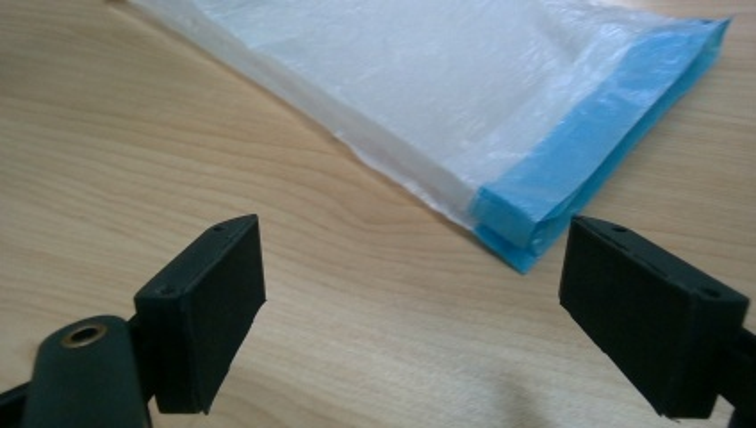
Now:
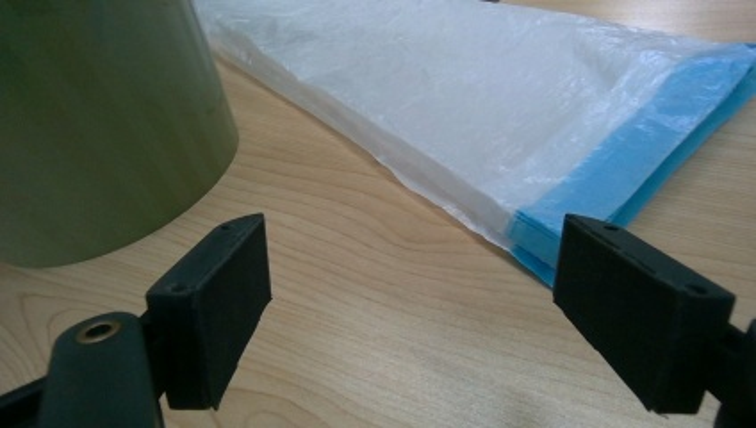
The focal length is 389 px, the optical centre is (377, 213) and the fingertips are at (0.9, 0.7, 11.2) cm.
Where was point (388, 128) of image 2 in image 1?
[345, 100]
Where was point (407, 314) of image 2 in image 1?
[366, 300]
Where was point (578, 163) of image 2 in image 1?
[542, 137]
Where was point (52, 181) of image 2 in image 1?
out of view
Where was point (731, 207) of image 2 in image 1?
[686, 182]
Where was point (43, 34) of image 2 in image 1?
out of view
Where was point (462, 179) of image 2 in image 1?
[424, 154]
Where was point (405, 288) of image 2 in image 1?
[364, 272]
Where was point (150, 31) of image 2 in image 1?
out of view
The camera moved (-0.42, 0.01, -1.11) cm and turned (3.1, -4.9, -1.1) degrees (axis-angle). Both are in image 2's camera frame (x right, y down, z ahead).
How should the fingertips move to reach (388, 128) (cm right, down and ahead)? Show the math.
Same point in image 1: (345, 100)
Lens distortion: small
Corrected for the turn = (345, 100) rotated by (-3.1, 4.9, 1.1) degrees = (380, 123)
Parallax in x = 380 - 388 = -8 px, too small to triangulate
Depth: about 23.9 cm
Right of the camera = (x - centre x) * depth / focal length = (388 - 377) * 23.9 / 389 = 0.7 cm
Down from the camera = (y - centre y) * depth / focal length = (128 - 213) * 23.9 / 389 = -5.2 cm
Offset = (right, down, depth) - fingertips = (0.7, -5.2, 23.9) - (0.9, 0.7, 11.2) = (-0.2, -5.9, 12.7) cm
Is that point where the fingertips would close? no
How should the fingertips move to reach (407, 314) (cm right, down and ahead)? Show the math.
Same point in image 1: (366, 300)
Lens distortion: small, but the point shifts too little to triangulate reliably
Depth: about 15.6 cm
Right of the camera = (x - centre x) * depth / focal length = (407 - 377) * 15.6 / 389 = 1.2 cm
Down from the camera = (y - centre y) * depth / focal length = (314 - 213) * 15.6 / 389 = 4.1 cm
Offset = (right, down, depth) - fingertips = (1.2, 4.1, 15.6) - (0.9, 0.7, 11.2) = (0.3, 3.4, 4.4) cm
Is that point where the fingertips would close? no
